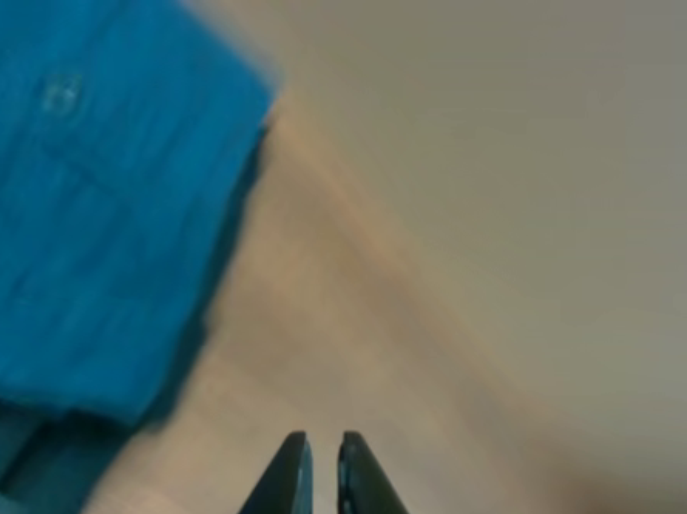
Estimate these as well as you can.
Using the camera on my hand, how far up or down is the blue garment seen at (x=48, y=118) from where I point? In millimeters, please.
43 mm up
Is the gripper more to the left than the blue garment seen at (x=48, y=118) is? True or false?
false
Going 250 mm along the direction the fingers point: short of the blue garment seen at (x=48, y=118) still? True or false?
false
